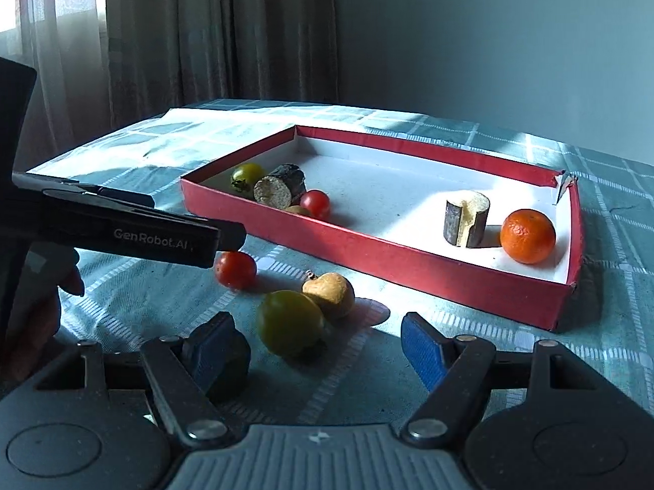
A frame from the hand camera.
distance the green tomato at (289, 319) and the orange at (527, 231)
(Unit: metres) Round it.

About 0.18 metres

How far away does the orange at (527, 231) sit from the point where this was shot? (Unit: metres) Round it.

About 0.24 metres

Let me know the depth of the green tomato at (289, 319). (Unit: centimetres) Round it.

About 18 centimetres

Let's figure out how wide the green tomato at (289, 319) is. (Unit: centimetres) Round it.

About 3 centimetres

